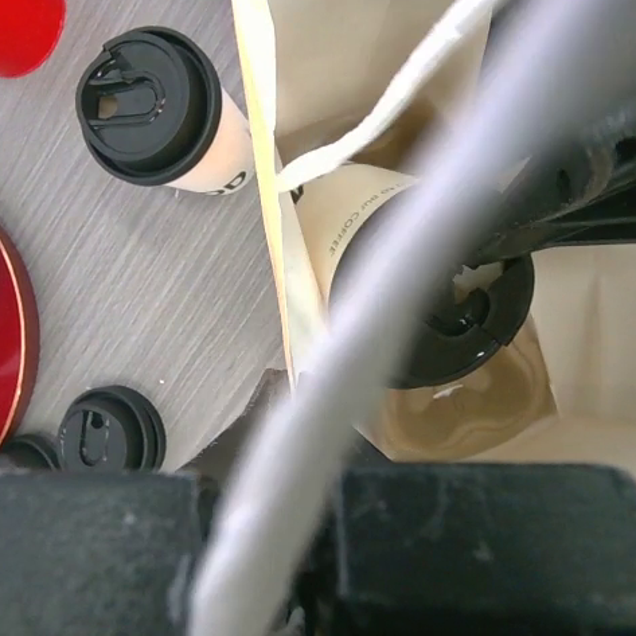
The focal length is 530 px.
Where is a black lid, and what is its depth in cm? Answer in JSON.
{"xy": [159, 78], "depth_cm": 28.7}
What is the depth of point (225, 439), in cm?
9.6
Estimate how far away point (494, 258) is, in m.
0.189
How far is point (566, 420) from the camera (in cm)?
34.4
